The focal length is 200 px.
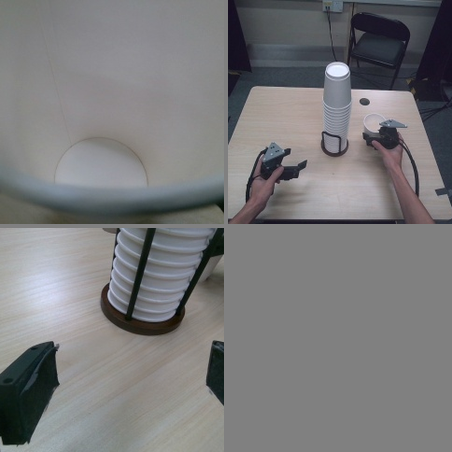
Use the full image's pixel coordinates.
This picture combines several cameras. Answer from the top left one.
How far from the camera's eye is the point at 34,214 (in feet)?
0.385

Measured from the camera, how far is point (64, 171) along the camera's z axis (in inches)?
5.26

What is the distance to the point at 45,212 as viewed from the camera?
0.119m

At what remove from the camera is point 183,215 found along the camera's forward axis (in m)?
0.127

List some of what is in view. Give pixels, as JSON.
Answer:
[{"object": "loose paper cup", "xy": [100, 93]}]

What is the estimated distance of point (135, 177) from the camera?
13.2 centimetres
